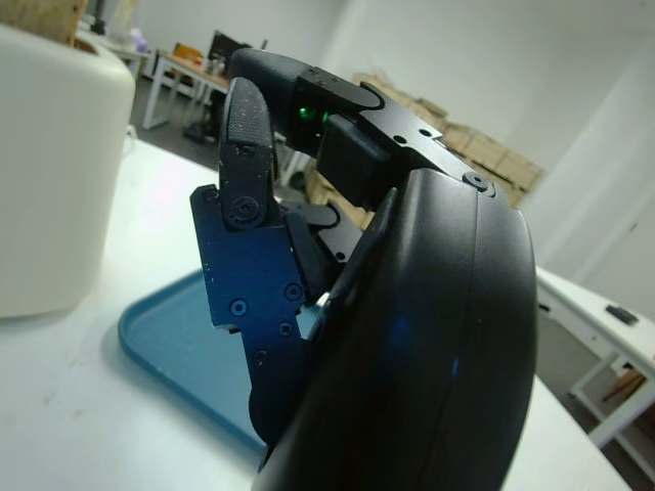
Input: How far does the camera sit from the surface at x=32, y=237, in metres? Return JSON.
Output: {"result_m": 0.169}
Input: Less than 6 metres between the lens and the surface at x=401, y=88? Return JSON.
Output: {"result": true}
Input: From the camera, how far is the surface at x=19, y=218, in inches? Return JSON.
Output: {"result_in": 6.3}
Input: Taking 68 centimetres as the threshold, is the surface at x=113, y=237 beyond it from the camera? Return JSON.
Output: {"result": false}
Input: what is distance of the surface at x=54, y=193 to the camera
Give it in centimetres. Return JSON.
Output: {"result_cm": 16.6}
